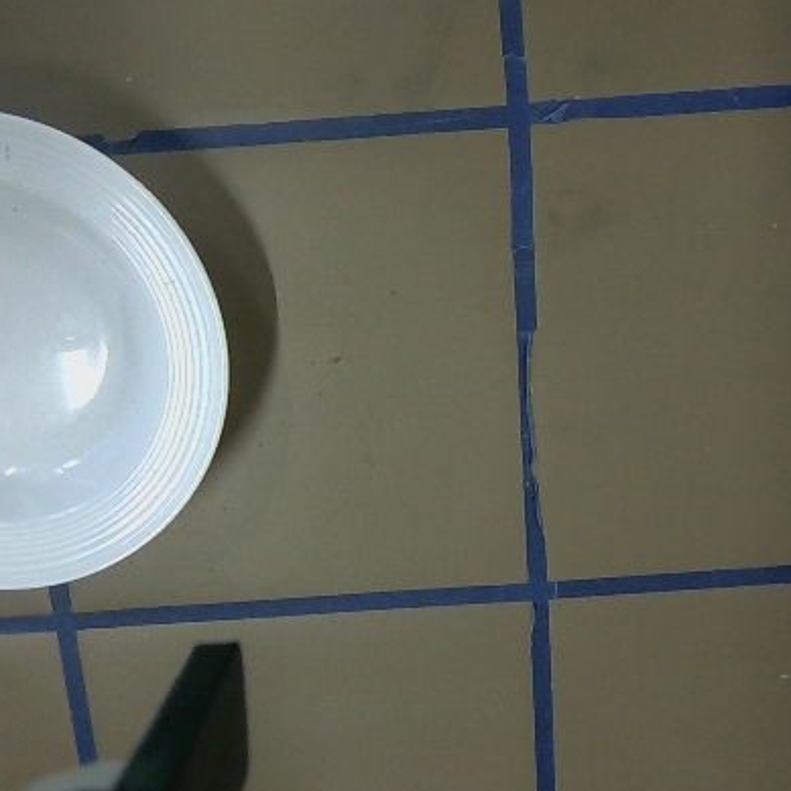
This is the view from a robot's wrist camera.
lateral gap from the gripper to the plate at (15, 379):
0.224 meters left.
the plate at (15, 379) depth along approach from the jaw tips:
0.294 meters.
